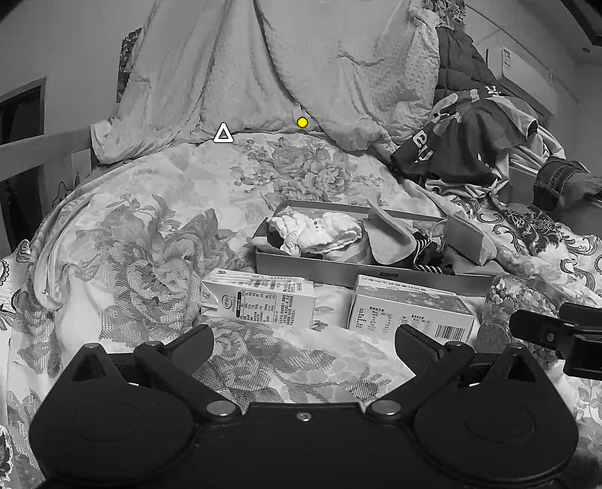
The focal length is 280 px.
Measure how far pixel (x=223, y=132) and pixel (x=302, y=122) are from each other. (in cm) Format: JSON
{"answer_cm": 24.2}
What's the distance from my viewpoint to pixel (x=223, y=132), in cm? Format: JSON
{"answer_cm": 74.3}
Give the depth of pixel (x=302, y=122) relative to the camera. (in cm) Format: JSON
{"answer_cm": 80.1}
